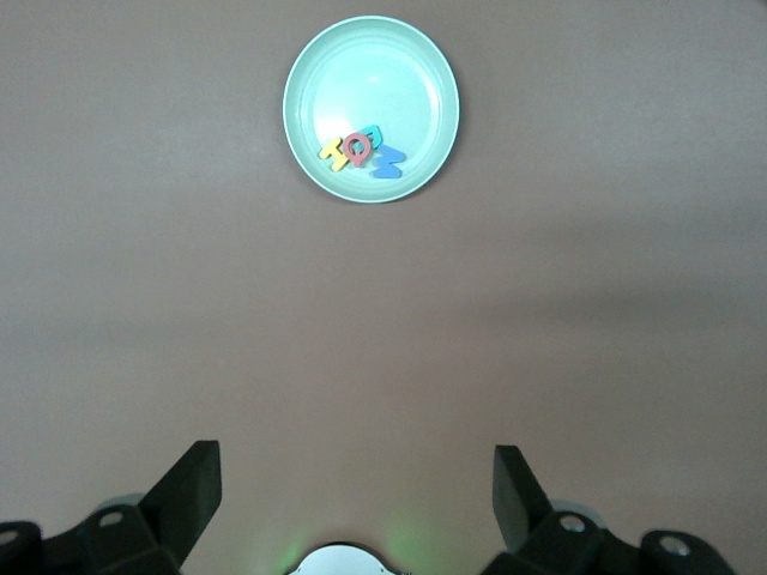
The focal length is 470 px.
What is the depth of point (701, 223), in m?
0.56
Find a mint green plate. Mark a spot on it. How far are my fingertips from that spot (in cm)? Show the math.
Where the fingertips would meet: at (358, 468), depth ≈ 16.4 cm
Mint green plate: at (372, 71), depth ≈ 53.0 cm
Forward = object depth - fingertip depth = 53.0 - 16.4 = 36.6 cm
Right of the fingertips ≈ -0.7 cm
Down from the fingertips ≈ -31.6 cm
Total distance = √(forward² + right² + down²) = √(36.6² + (-0.7)² + (-31.6)²) = 48.4 cm
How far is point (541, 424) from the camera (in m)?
0.63
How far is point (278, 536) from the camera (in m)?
0.70
